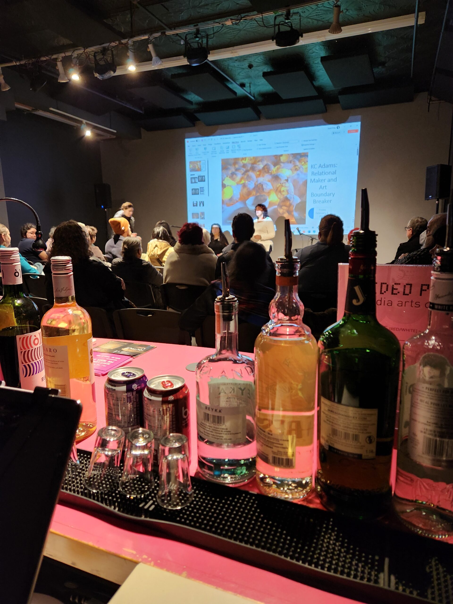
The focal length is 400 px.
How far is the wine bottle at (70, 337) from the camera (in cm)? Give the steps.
Endpoints: (66, 256), (76, 441)
True size ≈ 30.0 cm
Size in the image = √((76 − 66)² + (441 − 256)²) = 185 px
Depth = focal length × true size ÷ size in the image = 400 × 30.0 ÷ 185 = 64.9 cm
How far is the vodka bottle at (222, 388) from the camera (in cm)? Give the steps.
Endpoints: (223, 264), (226, 484)
True size ≈ 29.9 cm
Size in the image = √((226 − 223)² + (484 − 264)²) = 220 px
Depth = focal length × true size ÷ size in the image = 400 × 29.9 ÷ 220 = 54.4 cm
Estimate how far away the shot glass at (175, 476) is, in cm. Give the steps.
Endpoints: (175, 433), (175, 509)
True size ≈ 9.3 cm
Size in the image = 509 − 433 = 76 px
Depth = focal length × true size ÷ size in the image = 400 × 9.3 ÷ 76 = 48.9 cm
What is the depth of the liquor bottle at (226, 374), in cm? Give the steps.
Endpoints: (223, 263), (229, 484)
True size ≈ 30.1 cm
Size in the image = √((229 − 223)² + (484 − 263)²) = 221 px
Depth = focal length × true size ÷ size in the image = 400 × 30.1 ÷ 221 = 54.5 cm
